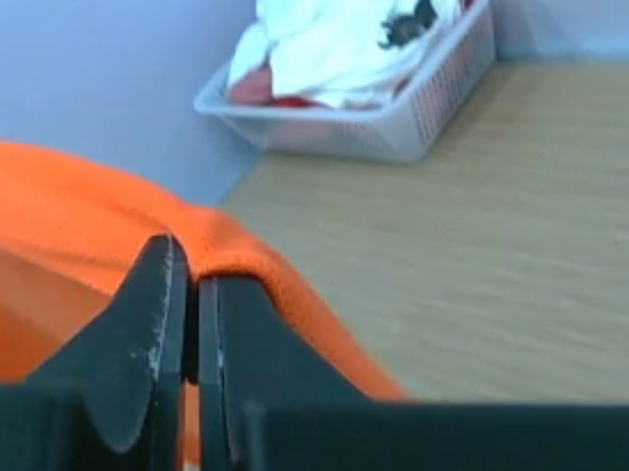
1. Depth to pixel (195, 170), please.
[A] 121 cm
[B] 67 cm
A
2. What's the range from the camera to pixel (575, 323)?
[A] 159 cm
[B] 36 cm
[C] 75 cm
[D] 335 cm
C
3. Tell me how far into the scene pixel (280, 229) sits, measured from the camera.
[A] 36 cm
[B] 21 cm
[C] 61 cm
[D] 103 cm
D
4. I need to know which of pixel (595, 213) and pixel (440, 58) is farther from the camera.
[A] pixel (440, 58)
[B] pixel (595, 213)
A
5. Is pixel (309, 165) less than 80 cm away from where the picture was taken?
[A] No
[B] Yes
A
